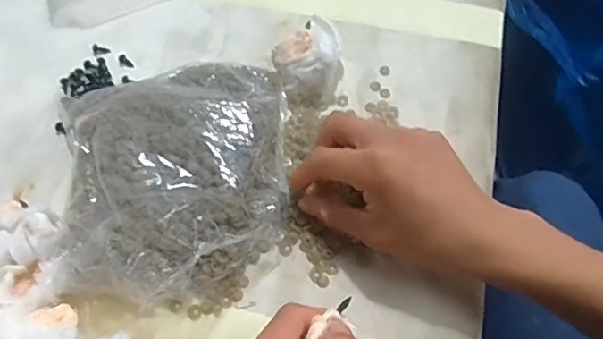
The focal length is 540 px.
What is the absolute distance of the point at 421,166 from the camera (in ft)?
1.07

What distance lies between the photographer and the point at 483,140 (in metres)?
0.42

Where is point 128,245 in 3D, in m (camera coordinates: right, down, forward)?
(-0.114, 0.050, 0.356)

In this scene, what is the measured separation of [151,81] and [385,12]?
0.694 feet

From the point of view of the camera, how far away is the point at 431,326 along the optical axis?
0.35 m

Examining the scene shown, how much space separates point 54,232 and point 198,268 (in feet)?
0.34

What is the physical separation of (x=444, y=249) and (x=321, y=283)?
0.10 meters

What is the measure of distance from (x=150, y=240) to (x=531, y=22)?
74.8cm

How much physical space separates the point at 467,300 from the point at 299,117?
0.19m

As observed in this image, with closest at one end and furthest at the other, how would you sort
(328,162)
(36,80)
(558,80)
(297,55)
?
(328,162) → (297,55) → (36,80) → (558,80)

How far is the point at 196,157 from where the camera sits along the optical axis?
386mm

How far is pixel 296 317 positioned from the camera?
28.9 centimetres

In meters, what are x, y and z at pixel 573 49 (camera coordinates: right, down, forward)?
(0.397, -0.175, 0.799)

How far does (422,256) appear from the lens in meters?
0.33

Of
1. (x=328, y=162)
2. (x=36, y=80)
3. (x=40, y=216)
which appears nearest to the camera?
(x=328, y=162)

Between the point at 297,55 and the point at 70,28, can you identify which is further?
the point at 70,28

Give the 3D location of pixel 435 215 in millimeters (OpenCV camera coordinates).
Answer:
(78, 27, 316)

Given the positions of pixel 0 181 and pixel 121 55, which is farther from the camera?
pixel 121 55

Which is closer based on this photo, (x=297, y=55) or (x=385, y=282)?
(x=385, y=282)

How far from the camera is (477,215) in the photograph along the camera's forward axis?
320 mm

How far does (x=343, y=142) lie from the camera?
14.23 inches

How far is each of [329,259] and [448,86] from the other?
0.18 meters

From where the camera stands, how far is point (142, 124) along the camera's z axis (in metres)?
0.40
